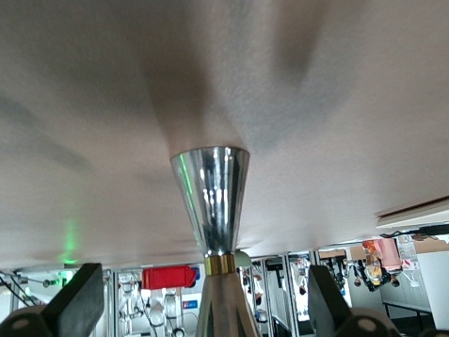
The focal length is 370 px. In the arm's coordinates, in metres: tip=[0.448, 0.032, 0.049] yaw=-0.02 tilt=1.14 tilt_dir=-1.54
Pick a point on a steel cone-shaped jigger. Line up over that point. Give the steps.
Steel cone-shaped jigger: pixel (209, 173)
Spot straight below the gripper: (205, 287)
Offset right in the picture: about 0.008 m
Offset up in the picture: about 0.009 m
Picture right, in the arm's axes = (cos(yaw), sin(yaw)) = (cos(-0.02), sin(-0.02)) = (1.000, -0.020)
Picture up, in the arm's axes = (-sin(yaw), cos(yaw)) = (0.020, 1.000)
Move = offset right * picture right + offset up * picture up = 0.008 * (1.000, -0.020) + 0.009 * (0.020, 1.000) = (0.008, 0.009) m
New position = tip + move = (0.448, 0.032) + (0.008, 0.009) = (0.456, 0.041) m
Distance to move = sqrt(0.008^2 + 0.009^2) = 0.012 m
Lined up before moving (within 0.02 m)? 0.012 < 0.02, so yes
